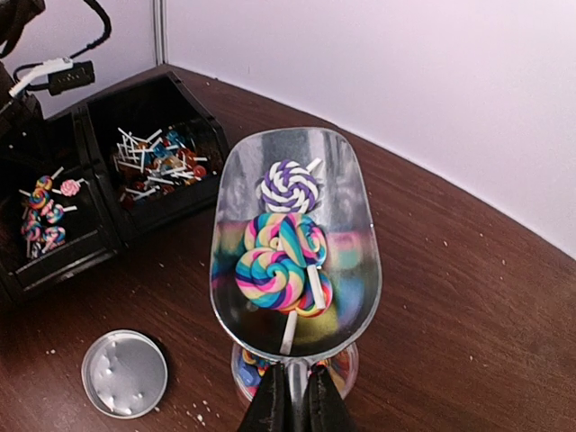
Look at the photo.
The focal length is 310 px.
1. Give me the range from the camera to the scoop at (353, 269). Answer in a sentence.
The scoop at (353, 269) lies at roughly 11.2 cm from the camera.
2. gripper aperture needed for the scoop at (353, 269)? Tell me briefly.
Measured across, the scoop at (353, 269) comes to 5.8 cm.
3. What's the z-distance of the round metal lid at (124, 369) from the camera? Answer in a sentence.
The round metal lid at (124, 369) sits 23.4 cm from the camera.
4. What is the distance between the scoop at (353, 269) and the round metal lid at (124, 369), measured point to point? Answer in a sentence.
The straight-line distance between the scoop at (353, 269) and the round metal lid at (124, 369) is 25.4 cm.
